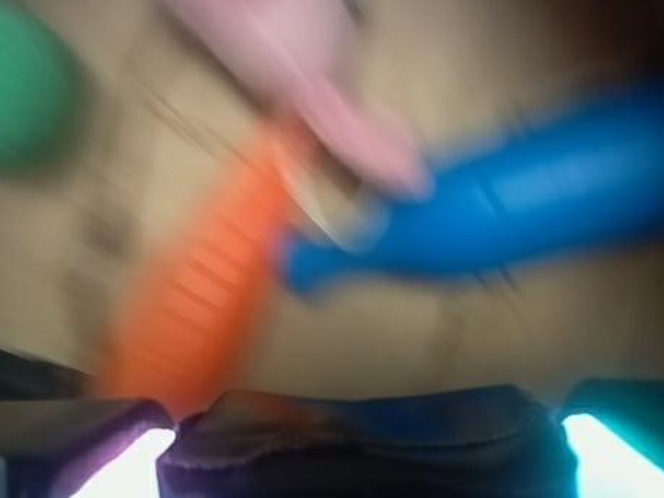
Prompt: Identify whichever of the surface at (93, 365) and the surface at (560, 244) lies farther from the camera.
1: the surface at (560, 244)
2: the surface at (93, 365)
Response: 2

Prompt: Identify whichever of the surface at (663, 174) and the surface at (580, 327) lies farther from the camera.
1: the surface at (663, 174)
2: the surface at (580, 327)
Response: 2

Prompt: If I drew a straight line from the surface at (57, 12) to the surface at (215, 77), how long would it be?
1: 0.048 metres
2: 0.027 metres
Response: 1

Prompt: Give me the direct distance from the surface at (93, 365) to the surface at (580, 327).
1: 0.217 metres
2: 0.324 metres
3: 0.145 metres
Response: 3

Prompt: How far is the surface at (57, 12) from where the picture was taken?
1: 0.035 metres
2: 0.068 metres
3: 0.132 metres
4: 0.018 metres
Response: 3

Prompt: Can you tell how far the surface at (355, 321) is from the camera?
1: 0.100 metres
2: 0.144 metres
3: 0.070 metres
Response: 2

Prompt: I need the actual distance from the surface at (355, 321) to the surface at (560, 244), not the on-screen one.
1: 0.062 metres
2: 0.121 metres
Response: 1

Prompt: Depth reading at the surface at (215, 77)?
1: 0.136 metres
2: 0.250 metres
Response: 1

